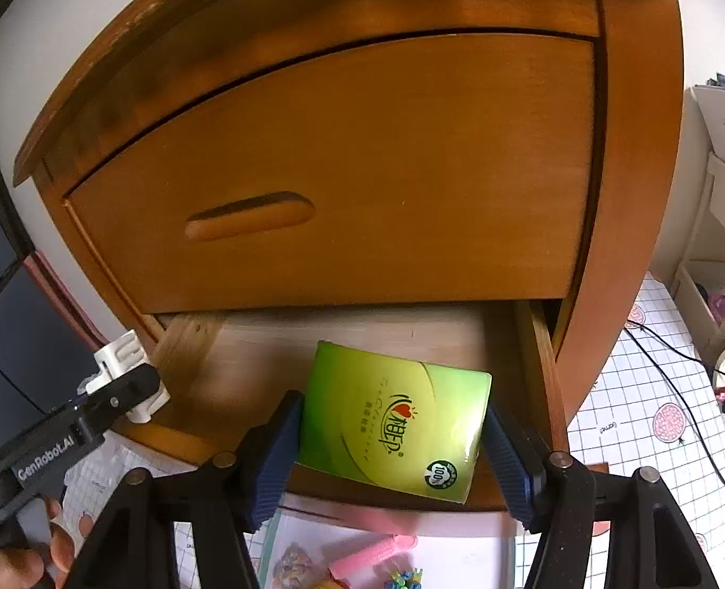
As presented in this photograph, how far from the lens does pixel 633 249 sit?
13.0 centimetres

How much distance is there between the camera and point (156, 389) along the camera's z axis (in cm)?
15.6

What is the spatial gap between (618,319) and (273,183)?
22.7 centimetres

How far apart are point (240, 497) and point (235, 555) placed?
2.2cm

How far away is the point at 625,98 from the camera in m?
0.084

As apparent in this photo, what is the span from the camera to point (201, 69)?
4.58 inches

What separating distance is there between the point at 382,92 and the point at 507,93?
52 millimetres

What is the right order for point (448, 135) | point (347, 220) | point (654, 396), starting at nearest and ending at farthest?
1. point (448, 135)
2. point (347, 220)
3. point (654, 396)

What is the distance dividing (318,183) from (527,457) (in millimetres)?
147

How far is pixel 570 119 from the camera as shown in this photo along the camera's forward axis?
0.104 meters

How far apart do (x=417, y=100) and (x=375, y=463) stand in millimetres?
141

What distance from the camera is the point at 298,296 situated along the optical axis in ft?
0.710

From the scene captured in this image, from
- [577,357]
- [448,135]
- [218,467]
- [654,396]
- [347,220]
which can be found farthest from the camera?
[654,396]

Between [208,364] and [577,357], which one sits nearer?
[577,357]

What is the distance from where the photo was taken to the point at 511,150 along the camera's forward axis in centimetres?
12.3

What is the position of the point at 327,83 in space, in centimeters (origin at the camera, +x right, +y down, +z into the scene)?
(-1.7, -9.2, 11.9)

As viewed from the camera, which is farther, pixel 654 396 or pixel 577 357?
pixel 654 396

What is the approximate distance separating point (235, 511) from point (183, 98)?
0.181 metres

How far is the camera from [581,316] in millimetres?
170

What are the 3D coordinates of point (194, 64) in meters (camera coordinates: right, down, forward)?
(-0.085, -0.114, 0.114)

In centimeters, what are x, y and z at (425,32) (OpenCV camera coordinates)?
(2.2, -10.6, 9.7)

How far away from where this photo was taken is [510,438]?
0.081 metres

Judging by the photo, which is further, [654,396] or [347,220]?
[654,396]
